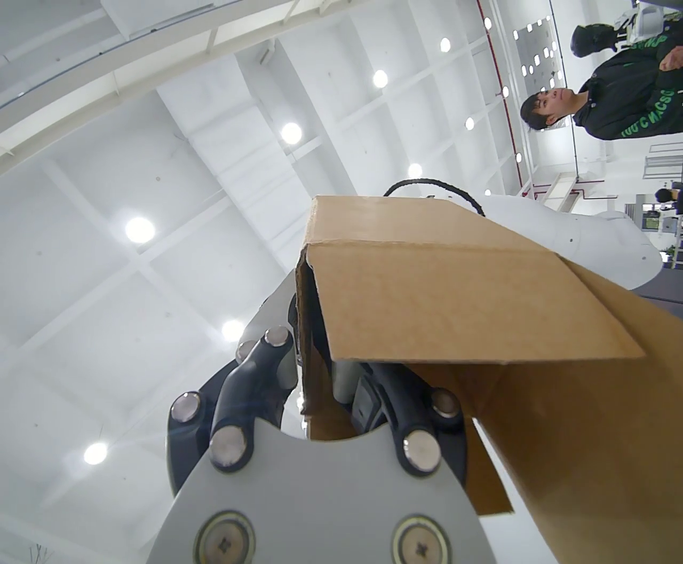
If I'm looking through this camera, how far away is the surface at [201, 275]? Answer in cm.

Around 378.9cm.

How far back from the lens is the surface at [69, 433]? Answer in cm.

Around 342.9cm.

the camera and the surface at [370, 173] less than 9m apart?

Yes.

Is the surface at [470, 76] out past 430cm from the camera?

Yes.

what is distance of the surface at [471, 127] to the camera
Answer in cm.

Around 631.1cm.

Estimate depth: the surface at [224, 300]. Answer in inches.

Around 159.0in.

